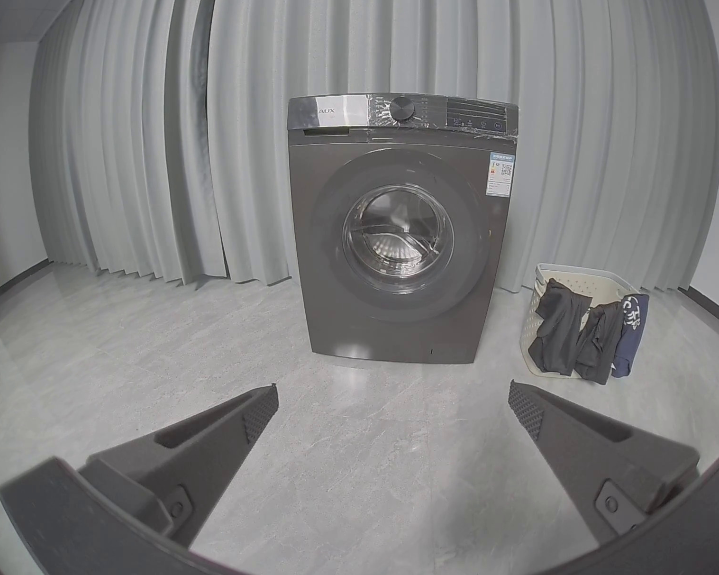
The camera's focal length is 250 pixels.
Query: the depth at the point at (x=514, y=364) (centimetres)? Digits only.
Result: 79.9
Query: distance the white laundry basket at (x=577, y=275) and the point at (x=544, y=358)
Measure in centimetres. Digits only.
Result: 39.2
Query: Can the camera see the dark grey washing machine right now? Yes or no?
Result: Yes.
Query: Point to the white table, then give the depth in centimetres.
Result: No white table in this image.
